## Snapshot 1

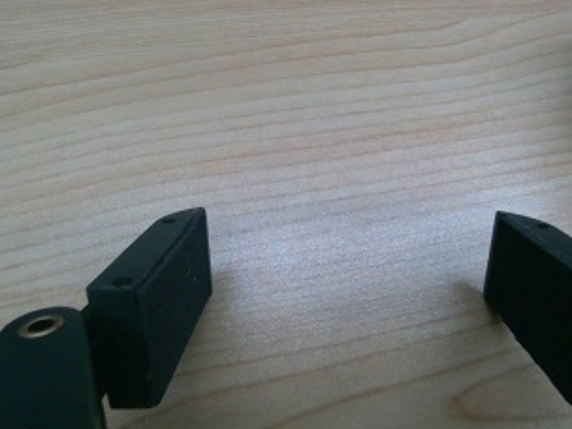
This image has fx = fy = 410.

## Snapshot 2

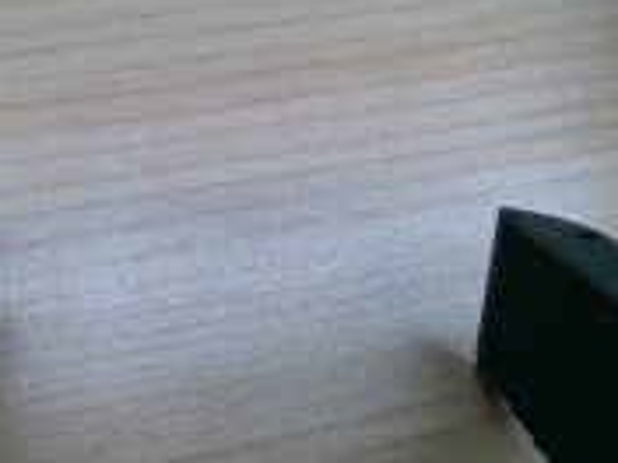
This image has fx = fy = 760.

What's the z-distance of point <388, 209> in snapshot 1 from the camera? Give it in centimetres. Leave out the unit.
11.8
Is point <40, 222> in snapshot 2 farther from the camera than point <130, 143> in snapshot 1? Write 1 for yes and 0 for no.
0
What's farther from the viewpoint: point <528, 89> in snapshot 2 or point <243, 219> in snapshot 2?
point <528, 89> in snapshot 2
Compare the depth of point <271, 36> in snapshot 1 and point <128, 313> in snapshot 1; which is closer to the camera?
point <128, 313> in snapshot 1
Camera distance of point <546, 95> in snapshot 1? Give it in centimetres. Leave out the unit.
13.7
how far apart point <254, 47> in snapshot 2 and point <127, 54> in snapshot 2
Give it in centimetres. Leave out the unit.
2.2
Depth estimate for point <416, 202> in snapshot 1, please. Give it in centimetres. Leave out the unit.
11.9
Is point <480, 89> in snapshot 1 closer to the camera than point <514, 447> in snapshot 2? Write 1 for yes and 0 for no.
0
